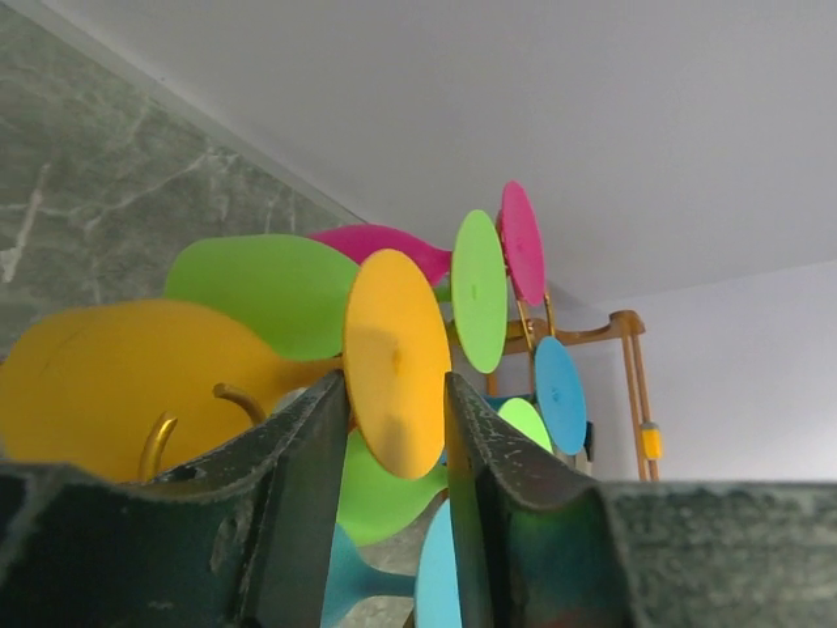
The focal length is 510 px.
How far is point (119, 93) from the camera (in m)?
0.471
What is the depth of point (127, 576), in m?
0.039
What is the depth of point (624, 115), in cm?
55.5
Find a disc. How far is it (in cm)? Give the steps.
Position in the image: (396, 353)
Endpoints: (396, 251), (396, 475)
Size in pixels = 475 - 251 = 224 px
True size ≈ 7.4 cm
Distance from the camera = focal length * true size / size in pixels = 510 * 7.4 / 224 = 16.8 cm
